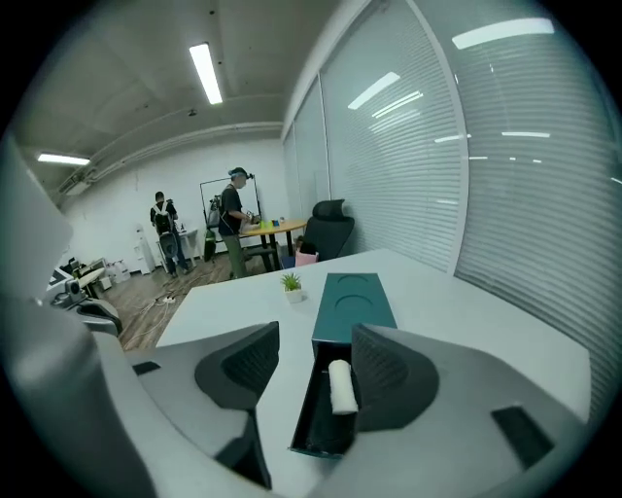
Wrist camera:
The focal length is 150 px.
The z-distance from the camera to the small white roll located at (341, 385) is 17.2 cm.
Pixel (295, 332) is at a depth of 32.6 cm.
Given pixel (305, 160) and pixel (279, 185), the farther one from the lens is pixel (279, 185).
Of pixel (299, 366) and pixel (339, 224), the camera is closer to pixel (299, 366).
